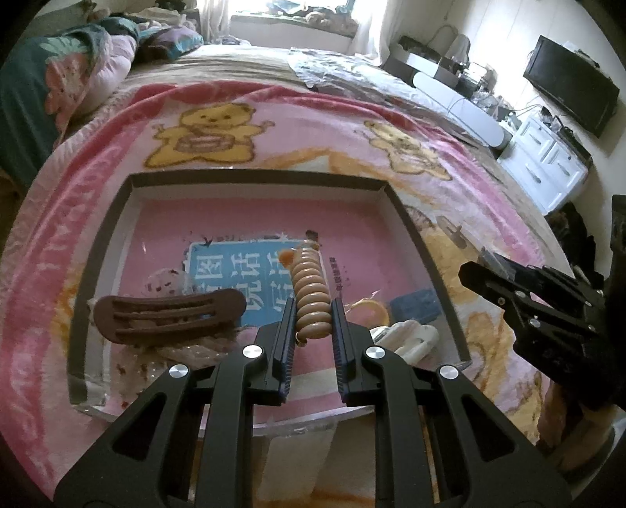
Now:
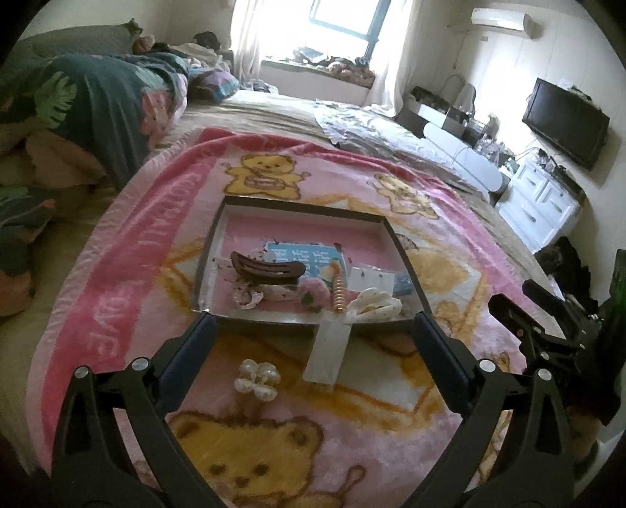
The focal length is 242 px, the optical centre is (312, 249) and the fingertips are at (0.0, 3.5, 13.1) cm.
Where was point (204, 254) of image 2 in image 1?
[81, 289]
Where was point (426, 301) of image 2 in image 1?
[458, 326]
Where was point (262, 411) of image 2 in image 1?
out of view
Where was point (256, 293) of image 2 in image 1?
[154, 367]
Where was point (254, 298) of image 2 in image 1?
[151, 379]
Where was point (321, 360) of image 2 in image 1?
[280, 485]
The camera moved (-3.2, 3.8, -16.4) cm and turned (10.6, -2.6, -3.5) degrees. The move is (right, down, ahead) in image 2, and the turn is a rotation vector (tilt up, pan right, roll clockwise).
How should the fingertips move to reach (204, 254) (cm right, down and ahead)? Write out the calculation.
In image 1: (81, 289)
Lens distortion: too large to triangulate
Depth by eye ≈ 28.5 cm
Right of the camera ≈ -13.7 cm
Down from the camera ≈ 0.6 cm
From the fingertips = (right, down, depth) − fingertips = (-13.7, 0.6, 28.5) − (0.0, 3.5, 13.1) = (-13.7, -2.9, 15.4) cm
Between the fingers? no
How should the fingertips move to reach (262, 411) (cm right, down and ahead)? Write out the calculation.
In image 1: out of view, so can't triangulate
Depth by eye ≈ 19.4 cm
Right of the camera ≈ -4.9 cm
Down from the camera ≈ 15.9 cm
From the fingertips = (right, down, depth) − fingertips = (-4.9, 15.9, 19.4) − (0.0, 3.5, 13.1) = (-4.9, 12.4, 6.3) cm
Between the fingers? no
